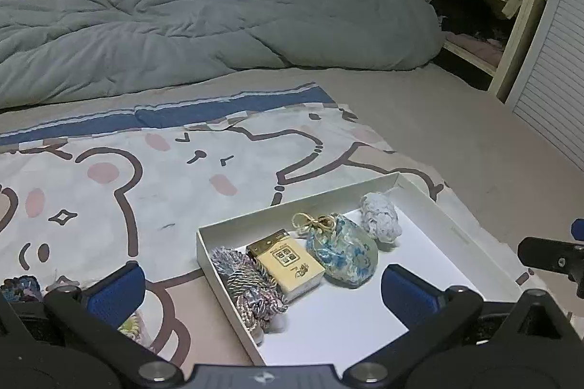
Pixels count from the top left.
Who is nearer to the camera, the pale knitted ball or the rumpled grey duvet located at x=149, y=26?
The pale knitted ball
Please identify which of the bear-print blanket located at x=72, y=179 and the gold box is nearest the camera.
The gold box
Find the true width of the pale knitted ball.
5.0 cm
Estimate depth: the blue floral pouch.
39.4 cm
